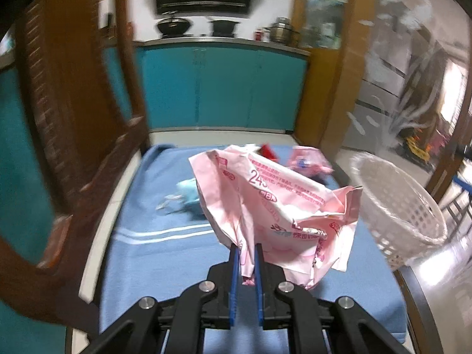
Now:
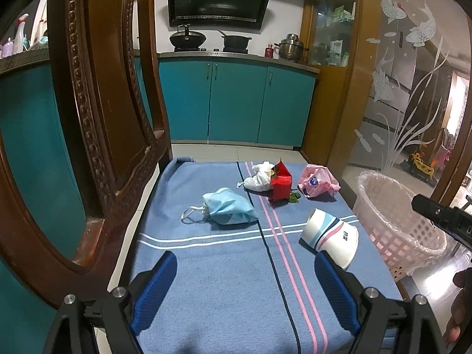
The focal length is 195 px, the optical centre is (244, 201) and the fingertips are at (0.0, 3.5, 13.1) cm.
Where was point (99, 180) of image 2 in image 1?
[63, 174]
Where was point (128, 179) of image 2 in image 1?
[98, 170]
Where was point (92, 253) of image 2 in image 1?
[57, 253]
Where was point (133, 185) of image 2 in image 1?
[105, 176]
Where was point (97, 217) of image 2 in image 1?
[65, 213]
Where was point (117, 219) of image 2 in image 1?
[85, 214]
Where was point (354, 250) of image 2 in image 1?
[351, 239]
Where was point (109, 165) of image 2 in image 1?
[76, 157]
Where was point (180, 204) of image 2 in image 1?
[158, 194]
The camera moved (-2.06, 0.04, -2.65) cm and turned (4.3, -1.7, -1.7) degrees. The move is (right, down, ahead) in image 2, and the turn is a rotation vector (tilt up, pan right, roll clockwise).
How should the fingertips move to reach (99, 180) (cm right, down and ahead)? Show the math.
In image 1: (63, 174)
Lens distortion: too large to triangulate
Depth ≈ 15.4 cm
Right of the camera ≈ -14.6 cm
Down from the camera ≈ -2.2 cm
From the fingertips = (right, down, depth) - fingertips = (-14.6, -2.2, 15.4) - (0.0, 3.5, 13.1) = (-14.6, -5.7, 2.3) cm
Is that point where the fingertips would close? no
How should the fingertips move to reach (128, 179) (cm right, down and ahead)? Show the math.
In image 1: (98, 170)
Lens distortion: too large to triangulate
Depth ≈ 22.1 cm
Right of the camera ≈ -15.2 cm
Down from the camera ≈ -3.0 cm
From the fingertips = (right, down, depth) - fingertips = (-15.2, -3.0, 22.1) - (0.0, 3.5, 13.1) = (-15.2, -6.5, 9.0) cm
Is that point where the fingertips would close? no
